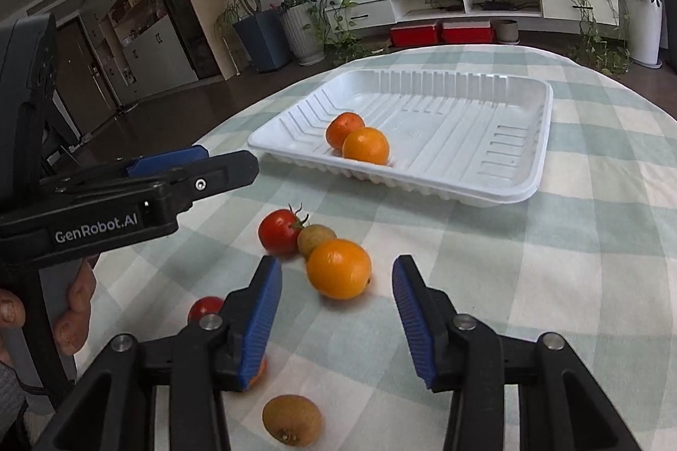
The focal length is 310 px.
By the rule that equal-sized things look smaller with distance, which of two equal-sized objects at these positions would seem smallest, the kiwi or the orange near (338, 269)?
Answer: the orange
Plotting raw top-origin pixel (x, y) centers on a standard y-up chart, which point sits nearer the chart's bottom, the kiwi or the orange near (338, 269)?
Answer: the orange
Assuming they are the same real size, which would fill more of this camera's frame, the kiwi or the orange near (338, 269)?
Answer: the kiwi
